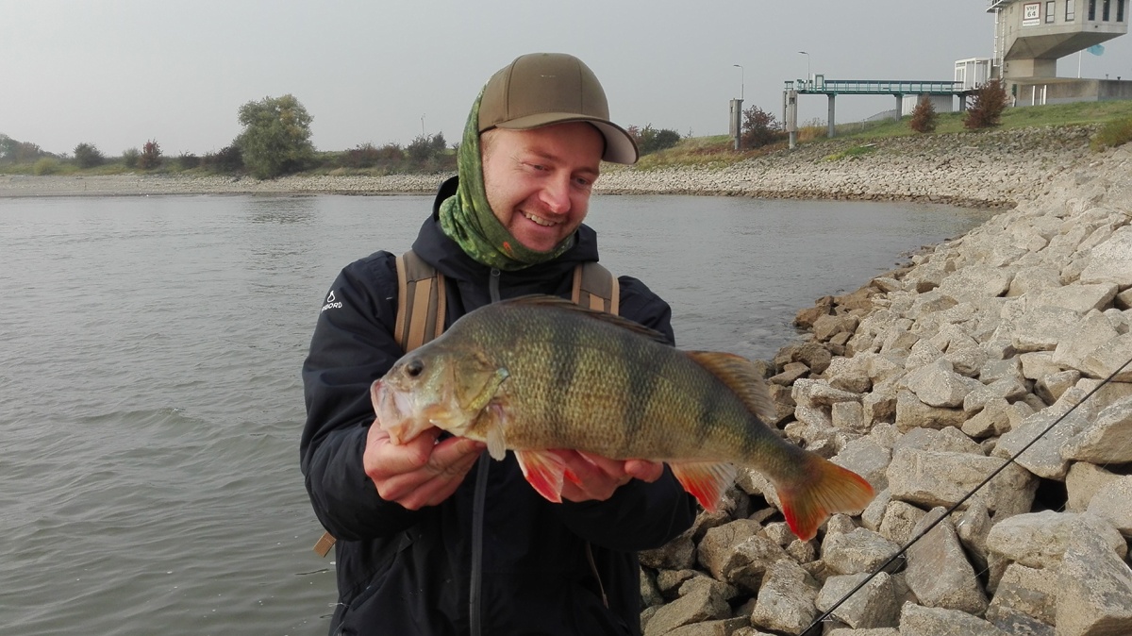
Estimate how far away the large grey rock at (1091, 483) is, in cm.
406.8
